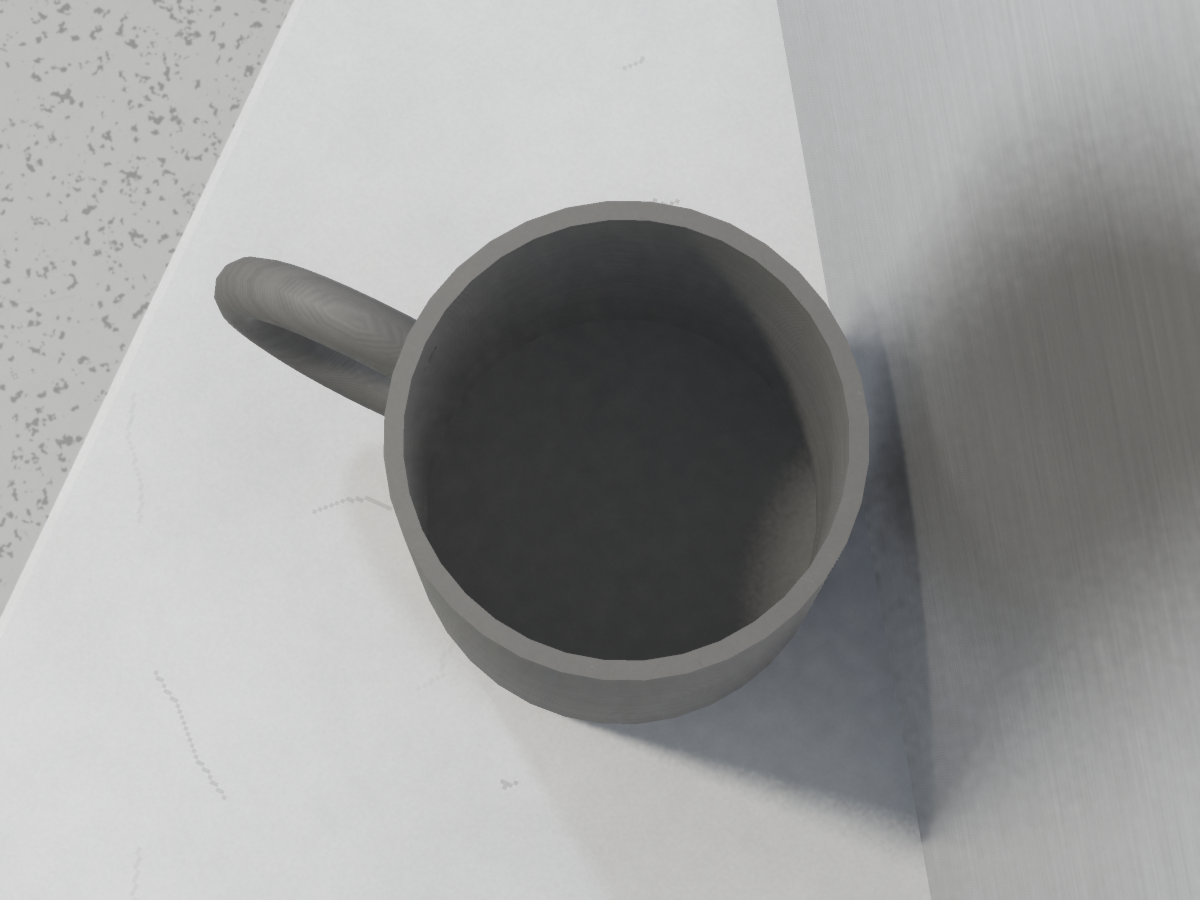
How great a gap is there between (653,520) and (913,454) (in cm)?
9.3

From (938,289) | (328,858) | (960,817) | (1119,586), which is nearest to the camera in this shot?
(1119,586)

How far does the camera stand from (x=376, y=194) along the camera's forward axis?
62.9cm

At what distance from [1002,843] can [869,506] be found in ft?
0.399

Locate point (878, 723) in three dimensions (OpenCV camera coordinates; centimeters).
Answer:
(4.8, 4.8, 61.5)

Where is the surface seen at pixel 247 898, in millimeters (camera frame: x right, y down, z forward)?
(-61, 77, 610)

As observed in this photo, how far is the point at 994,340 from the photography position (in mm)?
429

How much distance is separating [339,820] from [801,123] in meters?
0.147

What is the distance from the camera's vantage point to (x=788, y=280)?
54.1 centimetres

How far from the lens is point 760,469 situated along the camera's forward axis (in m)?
0.618

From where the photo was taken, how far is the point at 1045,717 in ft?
1.430

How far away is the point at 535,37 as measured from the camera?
0.634 m

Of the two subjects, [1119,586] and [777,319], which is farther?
[777,319]

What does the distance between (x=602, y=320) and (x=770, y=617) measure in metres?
0.104

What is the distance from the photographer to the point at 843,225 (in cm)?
58.1

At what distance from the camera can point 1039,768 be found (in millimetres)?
448

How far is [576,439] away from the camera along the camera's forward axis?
618 millimetres

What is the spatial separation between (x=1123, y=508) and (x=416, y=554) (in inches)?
7.69

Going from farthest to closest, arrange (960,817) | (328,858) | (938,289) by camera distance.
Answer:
(328,858) > (960,817) > (938,289)

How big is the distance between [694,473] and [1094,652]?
0.232m

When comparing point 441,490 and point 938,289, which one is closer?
point 938,289

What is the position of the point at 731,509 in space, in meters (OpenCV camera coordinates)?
(0.023, 0.010, 0.617)
